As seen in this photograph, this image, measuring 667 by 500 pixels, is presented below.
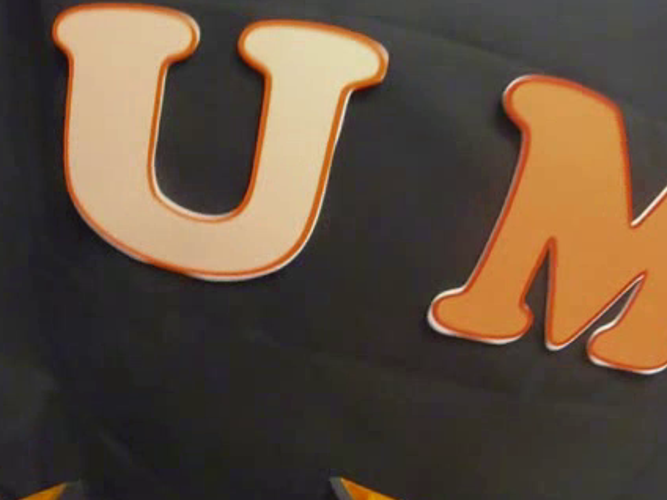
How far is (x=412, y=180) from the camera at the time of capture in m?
0.49

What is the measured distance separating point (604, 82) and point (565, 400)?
0.42m

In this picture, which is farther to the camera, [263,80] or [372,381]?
[372,381]

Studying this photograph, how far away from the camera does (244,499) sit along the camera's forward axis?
0.65 m

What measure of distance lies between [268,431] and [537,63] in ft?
1.89

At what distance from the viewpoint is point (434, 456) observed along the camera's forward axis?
0.60 meters

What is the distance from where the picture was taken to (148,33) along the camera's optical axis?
0.45m

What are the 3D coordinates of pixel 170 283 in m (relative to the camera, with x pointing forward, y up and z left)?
(0.547, -0.043, 0.184)

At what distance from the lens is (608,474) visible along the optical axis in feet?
2.04

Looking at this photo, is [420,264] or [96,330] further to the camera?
[96,330]

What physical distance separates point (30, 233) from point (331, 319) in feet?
1.34

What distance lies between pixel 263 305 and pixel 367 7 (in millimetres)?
372

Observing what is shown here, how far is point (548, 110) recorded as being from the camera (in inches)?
18.04

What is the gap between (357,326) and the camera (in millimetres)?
543

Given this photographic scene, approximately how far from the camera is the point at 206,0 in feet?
1.44

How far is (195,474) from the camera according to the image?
0.64 meters

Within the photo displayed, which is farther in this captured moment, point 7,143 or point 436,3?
point 7,143

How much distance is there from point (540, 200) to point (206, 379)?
0.45 meters

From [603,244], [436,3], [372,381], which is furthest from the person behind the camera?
[372,381]

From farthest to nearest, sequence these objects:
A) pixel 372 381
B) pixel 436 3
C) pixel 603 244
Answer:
pixel 372 381 → pixel 603 244 → pixel 436 3

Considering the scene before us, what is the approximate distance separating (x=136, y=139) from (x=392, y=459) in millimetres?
542

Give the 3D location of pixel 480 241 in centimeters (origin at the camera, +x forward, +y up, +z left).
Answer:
(50.3, 1.2, -15.2)

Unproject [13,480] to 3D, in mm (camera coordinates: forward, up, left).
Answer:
(738, -519, 601)
